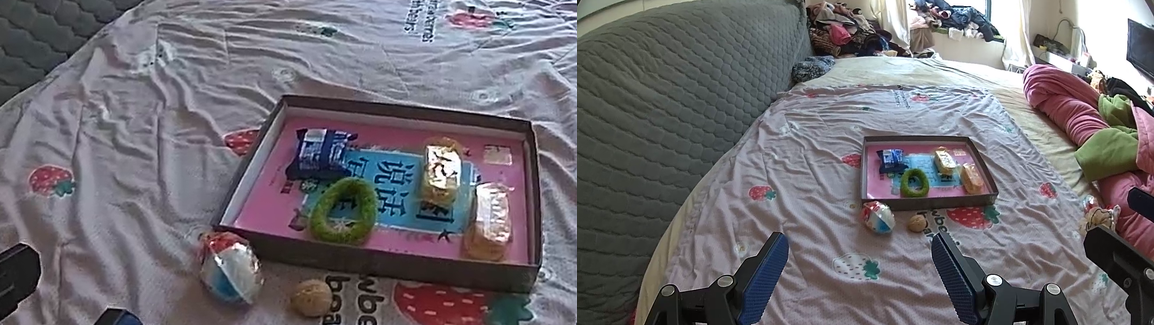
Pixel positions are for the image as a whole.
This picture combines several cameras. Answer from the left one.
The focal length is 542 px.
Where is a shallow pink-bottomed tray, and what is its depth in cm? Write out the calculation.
Pixel: (242, 197)
Endpoints: (243, 171), (541, 211)
Span in the image = √((541 − 243)² + (211 − 171)²) = 301 px
Real span ≈ 31.5 cm
Distance from the camera = focal length × real span / span in the image = 542 × 31.5 / 301 = 56.7 cm
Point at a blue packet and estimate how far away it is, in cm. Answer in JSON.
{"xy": [321, 153], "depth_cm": 58.1}
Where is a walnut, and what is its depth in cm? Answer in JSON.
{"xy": [313, 298], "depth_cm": 44.4}
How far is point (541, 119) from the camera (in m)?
0.656
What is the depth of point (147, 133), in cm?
64.6
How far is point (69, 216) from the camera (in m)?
0.515
